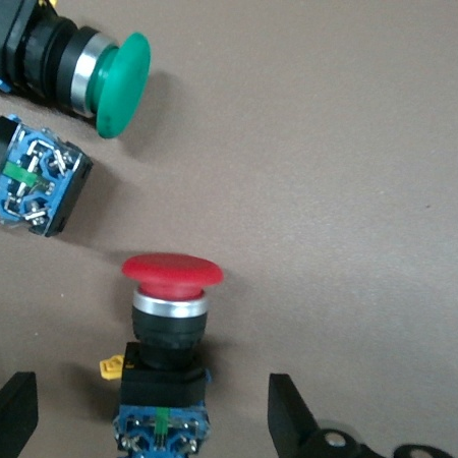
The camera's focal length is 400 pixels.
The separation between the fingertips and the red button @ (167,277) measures 0.06 m.
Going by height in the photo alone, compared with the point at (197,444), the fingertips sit higher.
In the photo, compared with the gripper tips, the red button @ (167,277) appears higher.
